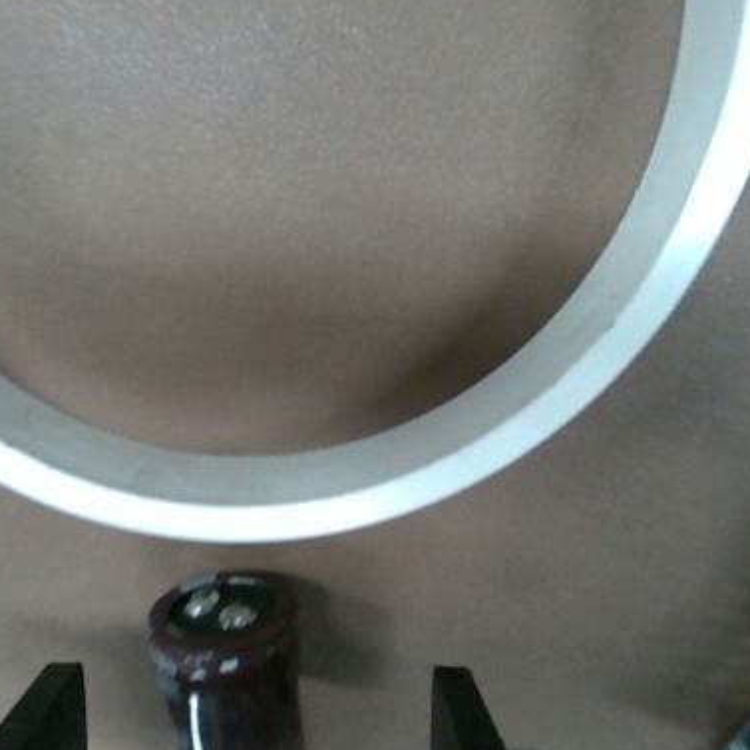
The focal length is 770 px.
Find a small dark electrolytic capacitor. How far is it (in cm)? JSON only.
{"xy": [221, 631], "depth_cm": 14.8}
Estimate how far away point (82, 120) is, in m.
0.14
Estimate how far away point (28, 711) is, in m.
0.14
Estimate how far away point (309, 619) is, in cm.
16.8
